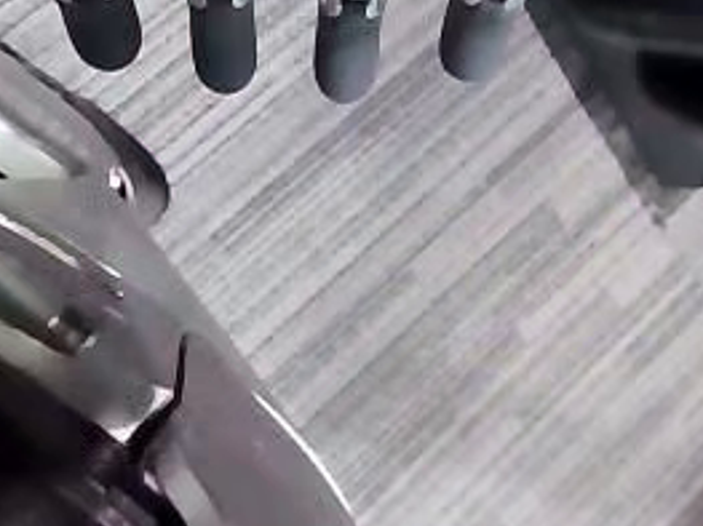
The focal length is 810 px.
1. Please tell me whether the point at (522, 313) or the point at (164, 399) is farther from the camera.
point at (522, 313)
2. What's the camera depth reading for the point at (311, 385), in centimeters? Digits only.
66.3
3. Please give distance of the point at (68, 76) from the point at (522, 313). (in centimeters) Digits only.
42.3
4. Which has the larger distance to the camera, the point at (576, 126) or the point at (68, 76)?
point at (576, 126)
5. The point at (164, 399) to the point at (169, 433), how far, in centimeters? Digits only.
0.9
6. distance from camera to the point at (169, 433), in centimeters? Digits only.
12.4
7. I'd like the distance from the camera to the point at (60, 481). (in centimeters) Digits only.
10.9
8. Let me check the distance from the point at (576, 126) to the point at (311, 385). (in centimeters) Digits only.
32.5
